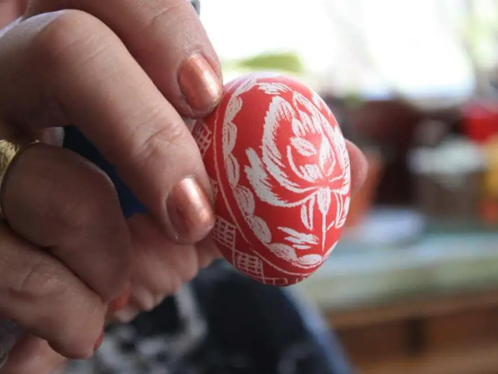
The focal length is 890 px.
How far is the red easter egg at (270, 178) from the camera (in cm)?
20.8
